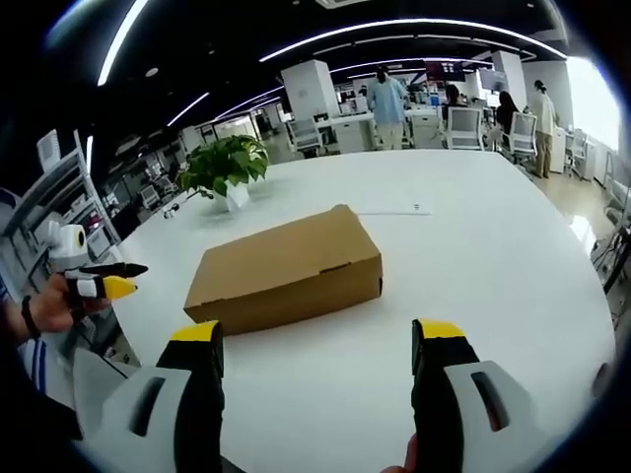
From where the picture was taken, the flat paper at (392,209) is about 496 millimetres away.
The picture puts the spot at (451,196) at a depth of 473 millimetres.
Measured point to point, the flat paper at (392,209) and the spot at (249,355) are 447 millimetres apart.
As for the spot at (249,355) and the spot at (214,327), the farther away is the spot at (249,355).
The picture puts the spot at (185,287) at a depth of 448 millimetres.
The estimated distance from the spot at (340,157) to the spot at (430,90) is 4986 millimetres.
